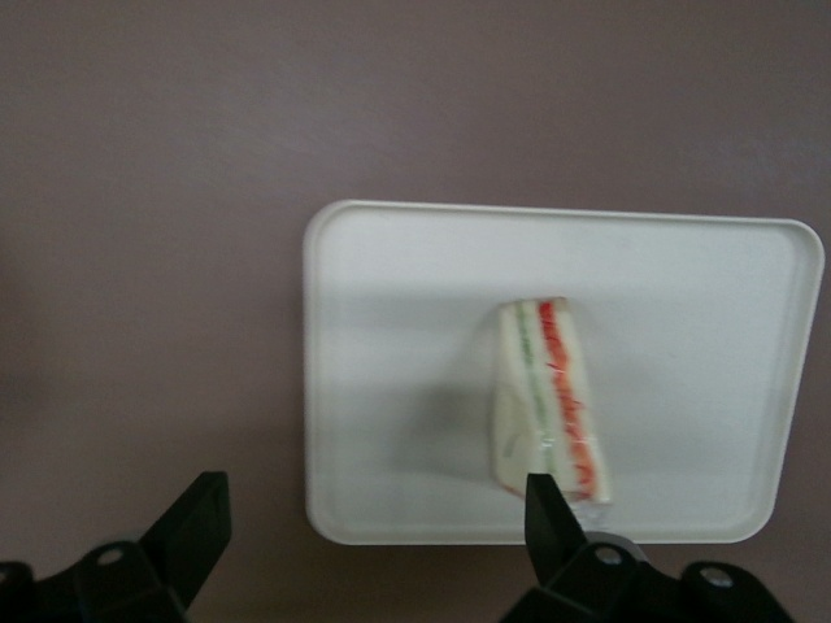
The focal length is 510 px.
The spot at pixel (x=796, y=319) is 0.0 in above the table.
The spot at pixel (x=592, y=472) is 4.3 in above the table.
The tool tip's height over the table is 8.4 in.
